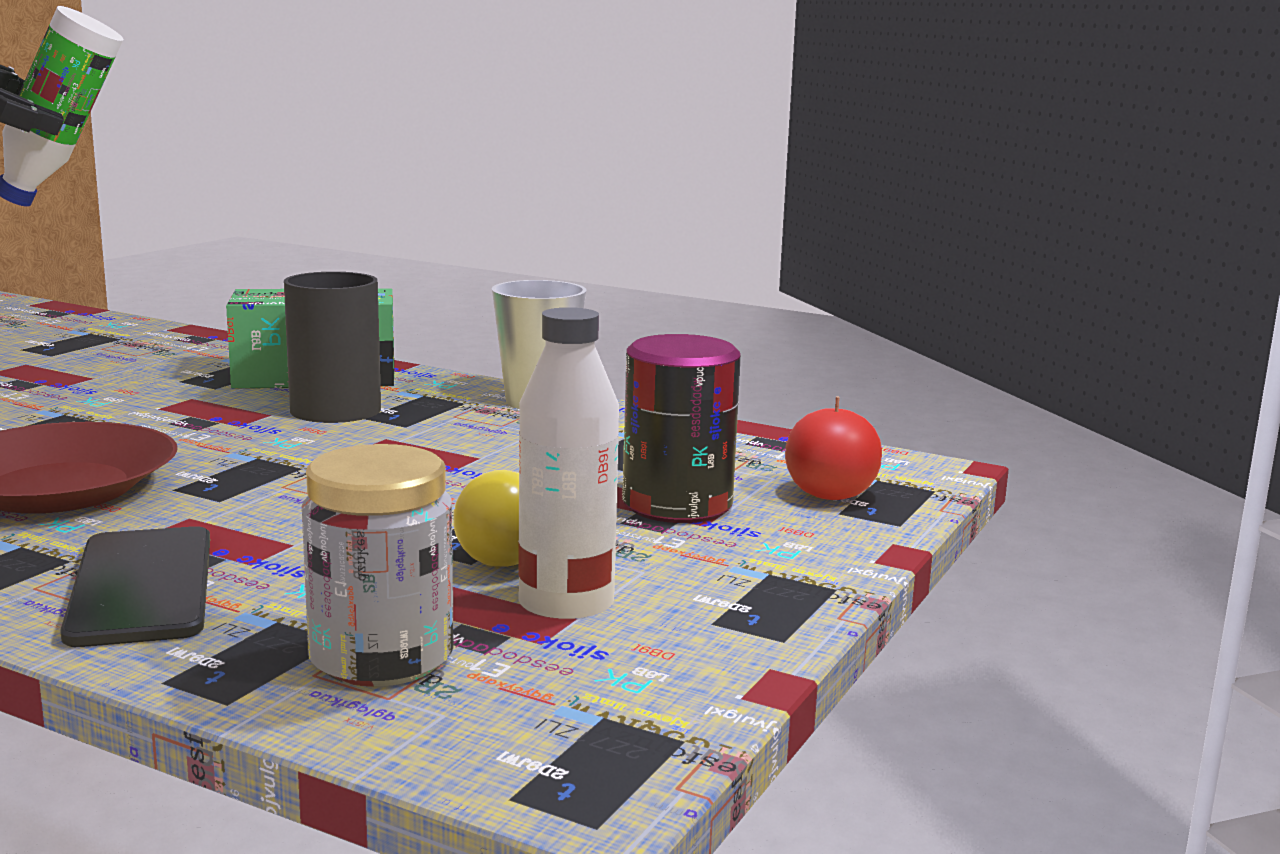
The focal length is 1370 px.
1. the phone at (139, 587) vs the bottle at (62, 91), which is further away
the bottle
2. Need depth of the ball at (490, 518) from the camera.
30.6 inches
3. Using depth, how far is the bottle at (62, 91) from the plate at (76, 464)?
13.0 inches
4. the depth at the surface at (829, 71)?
211.4 inches
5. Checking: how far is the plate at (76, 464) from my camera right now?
37.3 inches
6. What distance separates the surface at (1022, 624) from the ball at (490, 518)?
85.1 inches
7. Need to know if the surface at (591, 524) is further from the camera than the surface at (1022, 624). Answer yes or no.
no
